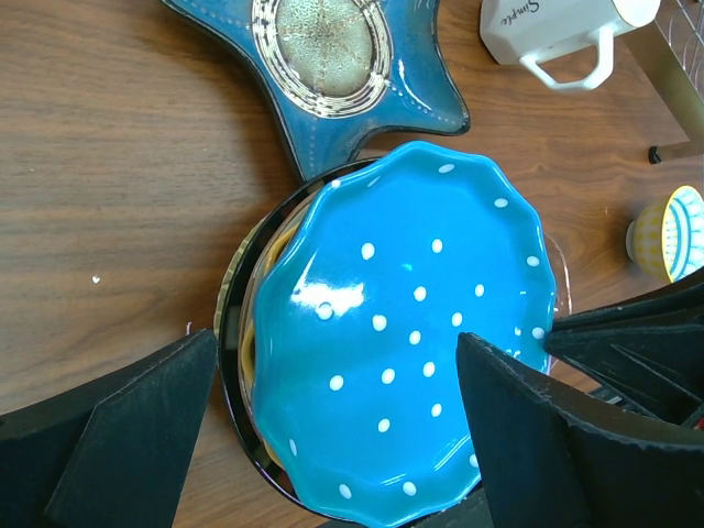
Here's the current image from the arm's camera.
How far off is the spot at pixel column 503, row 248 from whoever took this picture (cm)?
25.7 cm.

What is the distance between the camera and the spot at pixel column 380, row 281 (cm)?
21.5 cm.

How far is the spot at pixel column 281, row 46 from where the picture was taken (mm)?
267 mm.

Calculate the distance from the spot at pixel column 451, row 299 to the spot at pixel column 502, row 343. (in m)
0.053 m.

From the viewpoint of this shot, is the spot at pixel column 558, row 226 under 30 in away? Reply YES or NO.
YES.

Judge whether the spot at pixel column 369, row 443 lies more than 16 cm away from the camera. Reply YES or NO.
YES.

